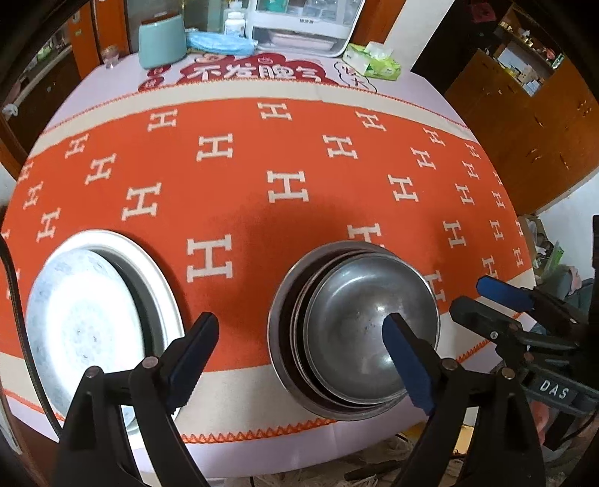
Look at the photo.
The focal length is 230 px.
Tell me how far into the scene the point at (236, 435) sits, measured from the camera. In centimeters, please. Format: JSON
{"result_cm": 16}
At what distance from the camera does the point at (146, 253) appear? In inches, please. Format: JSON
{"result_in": 7}
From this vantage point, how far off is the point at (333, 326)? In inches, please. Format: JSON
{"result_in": 6}
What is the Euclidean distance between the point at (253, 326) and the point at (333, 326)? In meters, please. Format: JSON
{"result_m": 0.08}
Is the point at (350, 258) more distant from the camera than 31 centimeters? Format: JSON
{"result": false}
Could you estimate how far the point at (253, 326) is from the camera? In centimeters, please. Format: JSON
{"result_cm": 20}
